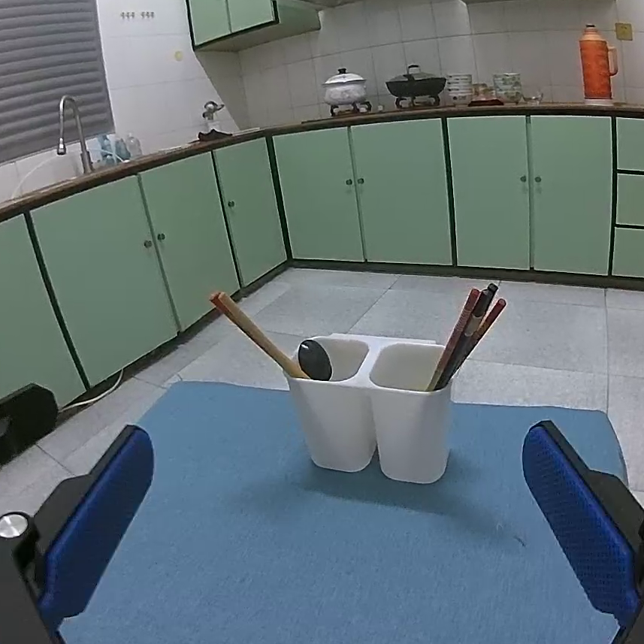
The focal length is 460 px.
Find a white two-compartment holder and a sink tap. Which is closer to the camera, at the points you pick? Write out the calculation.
White two-compartment holder: at (376, 401), depth ≈ 38.6 cm
Sink tap: at (68, 103), depth ≈ 164.8 cm
Comparison: 38.6 < 164.8
Closer: white two-compartment holder
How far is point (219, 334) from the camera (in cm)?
193.6
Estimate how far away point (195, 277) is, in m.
1.953
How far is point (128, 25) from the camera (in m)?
2.003
